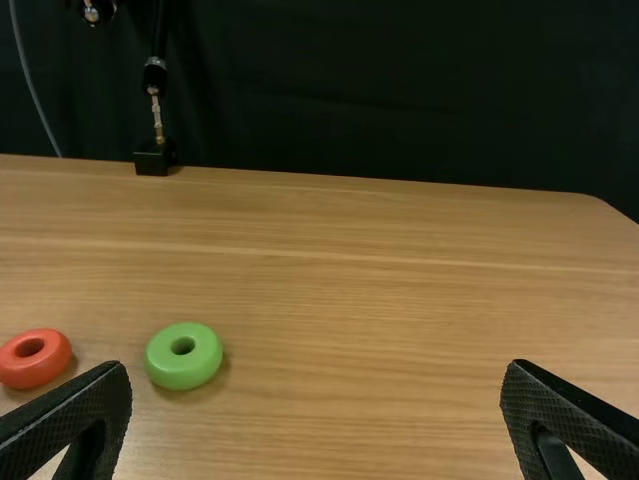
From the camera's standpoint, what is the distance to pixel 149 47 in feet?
1.989

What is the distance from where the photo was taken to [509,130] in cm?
66.7

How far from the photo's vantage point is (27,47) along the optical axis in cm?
60.9

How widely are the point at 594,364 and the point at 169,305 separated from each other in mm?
360

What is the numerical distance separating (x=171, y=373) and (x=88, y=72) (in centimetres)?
58.7

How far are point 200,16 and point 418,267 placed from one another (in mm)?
510

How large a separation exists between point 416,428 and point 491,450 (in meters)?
0.047

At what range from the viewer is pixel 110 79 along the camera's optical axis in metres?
0.630

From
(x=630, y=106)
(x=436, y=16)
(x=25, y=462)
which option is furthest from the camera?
(x=630, y=106)

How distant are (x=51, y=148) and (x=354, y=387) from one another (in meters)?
0.705

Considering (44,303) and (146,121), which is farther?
(146,121)

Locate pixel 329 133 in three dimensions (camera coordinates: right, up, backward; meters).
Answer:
(0.030, 0.190, -0.679)

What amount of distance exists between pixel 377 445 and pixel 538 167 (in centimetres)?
64.3

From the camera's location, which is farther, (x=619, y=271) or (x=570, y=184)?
(x=570, y=184)

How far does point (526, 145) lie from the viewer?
0.679m

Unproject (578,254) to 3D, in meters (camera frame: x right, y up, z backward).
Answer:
(0.322, -0.015, -0.465)

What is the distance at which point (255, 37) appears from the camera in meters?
0.610

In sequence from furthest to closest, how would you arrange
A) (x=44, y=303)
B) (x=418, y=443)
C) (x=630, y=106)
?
(x=630, y=106)
(x=44, y=303)
(x=418, y=443)

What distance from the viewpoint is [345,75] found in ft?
2.078

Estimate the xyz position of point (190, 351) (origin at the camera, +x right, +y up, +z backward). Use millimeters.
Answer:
(-90, -80, -283)

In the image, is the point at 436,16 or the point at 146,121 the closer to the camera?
the point at 436,16

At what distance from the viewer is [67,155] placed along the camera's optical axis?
0.696 m

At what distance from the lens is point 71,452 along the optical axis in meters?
0.082
